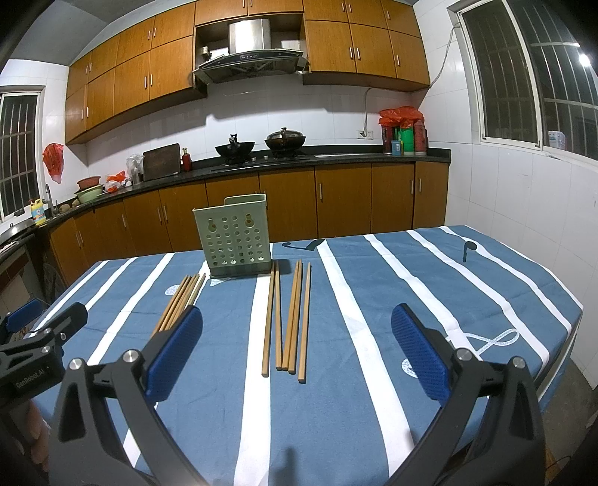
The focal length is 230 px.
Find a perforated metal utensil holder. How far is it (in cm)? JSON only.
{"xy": [233, 230], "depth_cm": 40.4}
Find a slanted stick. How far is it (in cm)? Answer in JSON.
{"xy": [299, 280], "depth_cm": 40.6}
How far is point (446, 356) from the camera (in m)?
0.063
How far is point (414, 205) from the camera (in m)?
1.677
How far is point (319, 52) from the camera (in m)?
1.334
